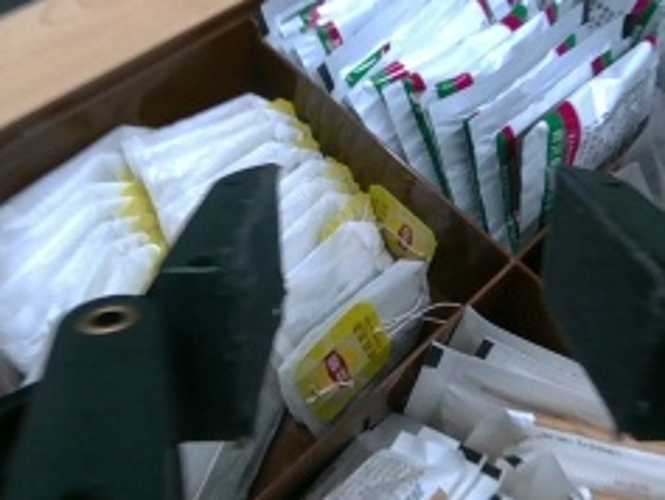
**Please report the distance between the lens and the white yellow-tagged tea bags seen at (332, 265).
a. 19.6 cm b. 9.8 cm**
a

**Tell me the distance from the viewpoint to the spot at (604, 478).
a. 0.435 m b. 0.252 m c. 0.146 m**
c

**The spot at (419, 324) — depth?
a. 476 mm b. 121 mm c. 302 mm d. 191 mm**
d

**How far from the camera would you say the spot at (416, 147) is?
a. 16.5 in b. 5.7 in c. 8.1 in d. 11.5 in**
c

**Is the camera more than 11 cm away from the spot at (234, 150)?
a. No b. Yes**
b

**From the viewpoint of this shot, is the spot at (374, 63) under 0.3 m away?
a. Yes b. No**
a

